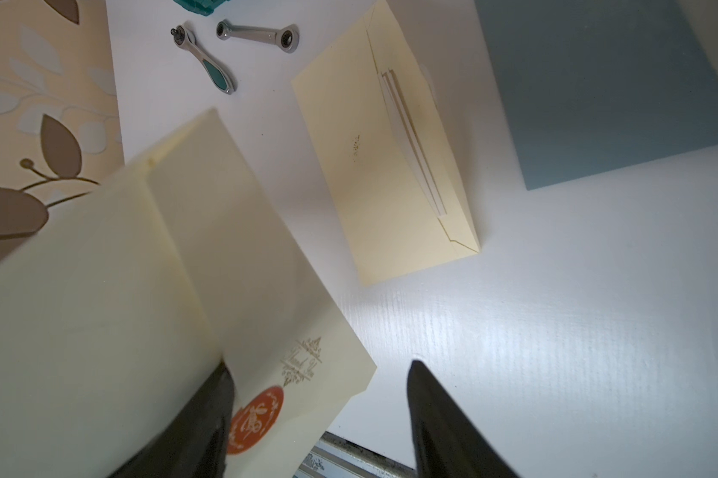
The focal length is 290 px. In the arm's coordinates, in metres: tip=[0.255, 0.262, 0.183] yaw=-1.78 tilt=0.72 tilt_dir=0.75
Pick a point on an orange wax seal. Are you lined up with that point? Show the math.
Orange wax seal: pixel (256, 418)
Where the gripper would land, going straight down: (443, 269)
Error right in the picture ≈ -0.021 m
Error up in the picture ≈ -0.017 m
Picture right, in the arm's axes = (cos(yaw), sin(yaw)) = (cos(-1.78), sin(-1.78)) = (-0.208, -0.978)
Picture up, in the arm's axes = (-sin(yaw), cos(yaw)) = (0.978, -0.208)
Move = error right × picture right + error up × picture up = -0.021 × (-0.208, -0.978) + (-0.017) × (0.978, -0.208) = (-0.012, 0.024) m
Goal = tip + move = (0.255, 0.262) + (-0.012, 0.024) = (0.243, 0.286) m
Distance to move = √((-0.012)² + 0.024²) = 0.027 m
Lined up (within 0.02 m)? 0.027 ≥ 0.02, so no
